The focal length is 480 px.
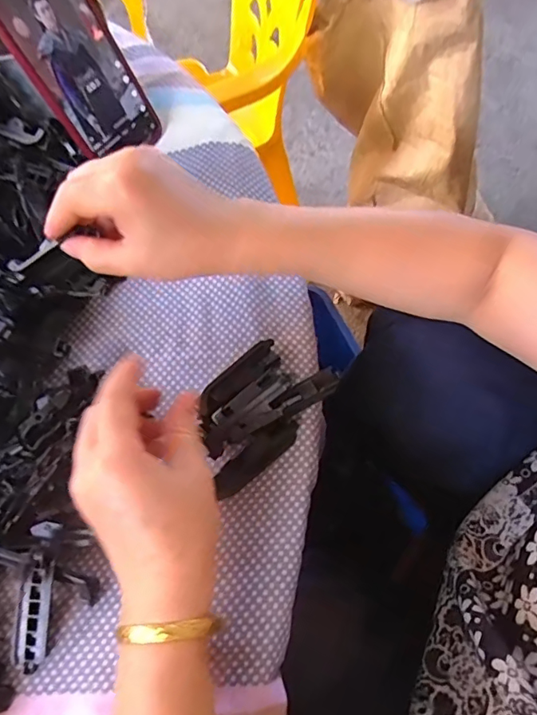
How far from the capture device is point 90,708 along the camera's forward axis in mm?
264

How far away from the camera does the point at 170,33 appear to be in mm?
1659

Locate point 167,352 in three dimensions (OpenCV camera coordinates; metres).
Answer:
(-0.075, -0.001, 0.379)

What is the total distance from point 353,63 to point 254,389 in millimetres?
808

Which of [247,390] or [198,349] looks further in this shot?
[198,349]

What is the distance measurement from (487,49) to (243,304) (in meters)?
1.67

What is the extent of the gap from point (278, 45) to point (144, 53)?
0.49 meters

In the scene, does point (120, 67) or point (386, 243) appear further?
point (120, 67)

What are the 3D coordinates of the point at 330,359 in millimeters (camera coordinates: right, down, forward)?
(115, 8, 878)

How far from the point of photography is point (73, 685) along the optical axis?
0.27 m

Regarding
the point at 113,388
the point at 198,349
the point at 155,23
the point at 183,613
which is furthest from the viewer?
the point at 155,23

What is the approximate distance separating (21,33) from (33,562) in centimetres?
36.8

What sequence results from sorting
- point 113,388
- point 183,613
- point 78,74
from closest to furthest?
point 183,613
point 113,388
point 78,74

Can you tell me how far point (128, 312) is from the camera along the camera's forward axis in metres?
0.40

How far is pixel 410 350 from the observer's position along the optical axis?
0.43 meters

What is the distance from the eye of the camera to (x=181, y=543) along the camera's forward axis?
23.5cm

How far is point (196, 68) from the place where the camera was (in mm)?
1068

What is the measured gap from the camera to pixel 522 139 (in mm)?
1577

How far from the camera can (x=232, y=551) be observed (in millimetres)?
299

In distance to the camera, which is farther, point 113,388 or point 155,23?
point 155,23

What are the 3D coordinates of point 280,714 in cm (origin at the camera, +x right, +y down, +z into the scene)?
(0.7, 21.6, 26.5)

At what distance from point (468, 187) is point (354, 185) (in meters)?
0.27

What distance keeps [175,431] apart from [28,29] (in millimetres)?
324
